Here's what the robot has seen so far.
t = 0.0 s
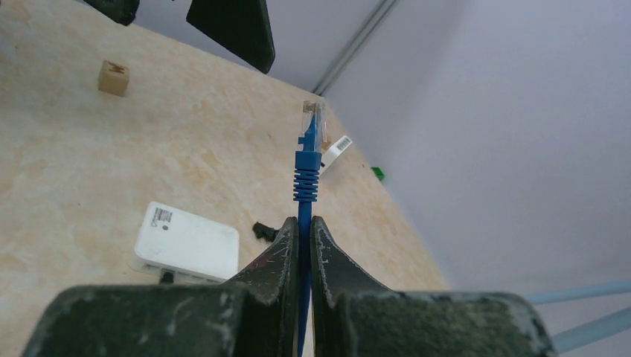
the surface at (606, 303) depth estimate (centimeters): 53.2
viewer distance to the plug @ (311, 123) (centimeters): 13.6
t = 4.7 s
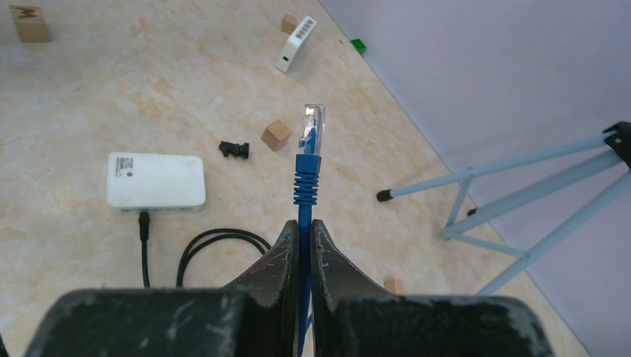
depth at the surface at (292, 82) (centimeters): 59.5
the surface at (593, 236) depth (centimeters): 56.4
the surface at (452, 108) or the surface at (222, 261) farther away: surface at (452, 108)
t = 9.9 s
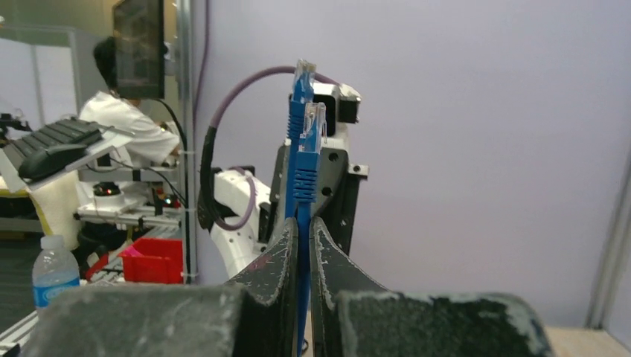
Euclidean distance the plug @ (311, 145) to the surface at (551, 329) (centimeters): 89.7
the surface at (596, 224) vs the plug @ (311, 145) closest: plug @ (311, 145)
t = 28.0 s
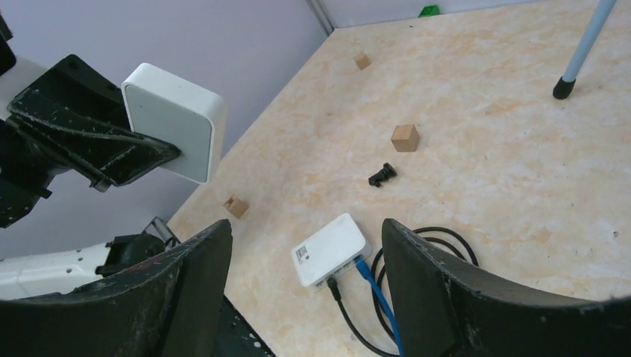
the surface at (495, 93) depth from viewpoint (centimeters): 47.7
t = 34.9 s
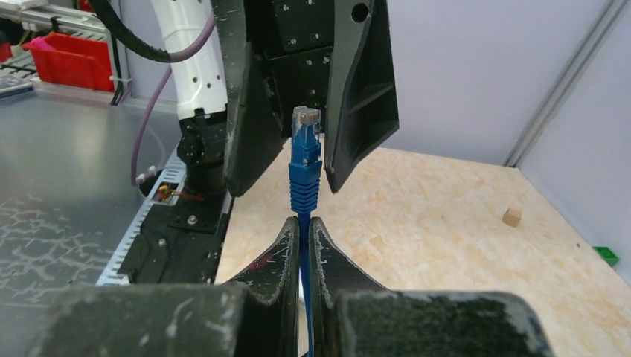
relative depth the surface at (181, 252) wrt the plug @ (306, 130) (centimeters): 31.6
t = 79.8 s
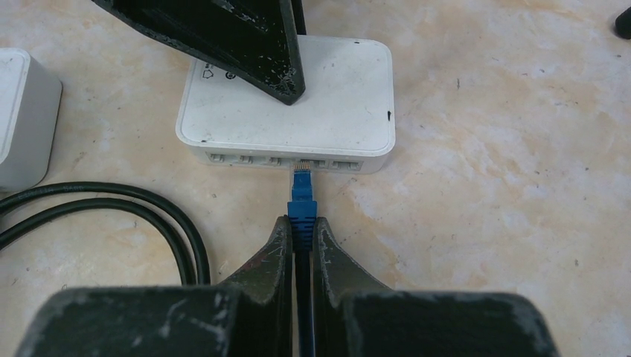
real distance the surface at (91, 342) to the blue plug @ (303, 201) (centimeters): 11.6
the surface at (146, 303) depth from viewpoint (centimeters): 3.3
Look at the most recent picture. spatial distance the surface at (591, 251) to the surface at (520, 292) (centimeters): 4.5
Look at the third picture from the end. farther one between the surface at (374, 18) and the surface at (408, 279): surface at (374, 18)
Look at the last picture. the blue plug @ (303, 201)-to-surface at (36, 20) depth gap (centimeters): 5.1
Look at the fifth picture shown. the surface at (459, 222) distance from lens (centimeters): 61.6
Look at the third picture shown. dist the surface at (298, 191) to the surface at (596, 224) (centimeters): 91.7
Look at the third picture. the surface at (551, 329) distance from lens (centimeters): 74.3
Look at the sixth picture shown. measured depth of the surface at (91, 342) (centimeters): 3.0
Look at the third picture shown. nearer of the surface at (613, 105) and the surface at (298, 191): surface at (298, 191)
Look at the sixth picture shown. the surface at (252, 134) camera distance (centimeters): 15.0
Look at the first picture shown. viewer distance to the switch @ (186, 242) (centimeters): 32.6
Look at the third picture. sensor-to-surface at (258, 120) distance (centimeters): 72.2
